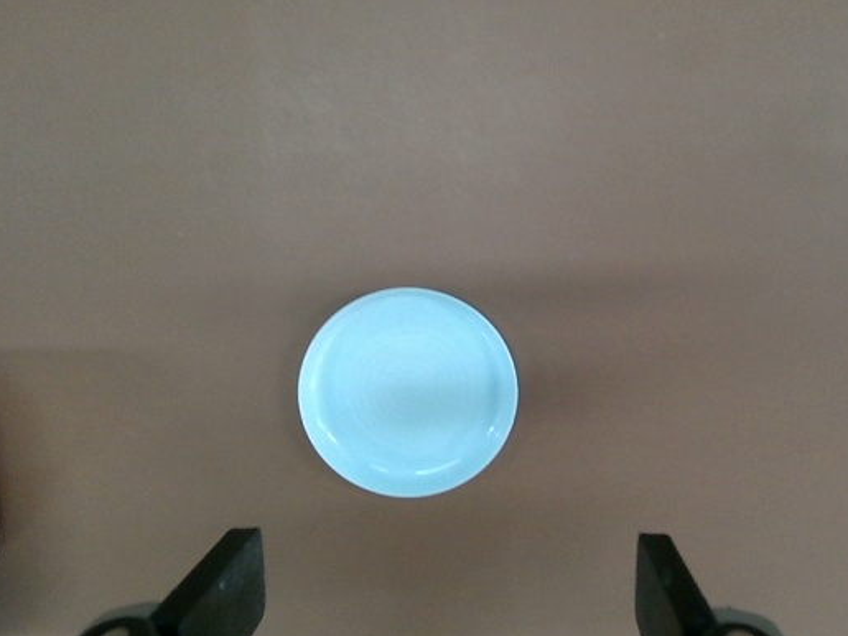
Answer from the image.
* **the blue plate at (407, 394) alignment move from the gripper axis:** Left: 6.5 cm / down: 5.4 cm.
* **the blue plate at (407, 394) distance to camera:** 55.7 cm.
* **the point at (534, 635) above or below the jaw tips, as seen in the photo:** Below.
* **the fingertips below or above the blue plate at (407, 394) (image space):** Below.
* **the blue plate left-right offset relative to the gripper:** Left: 6.5 cm.
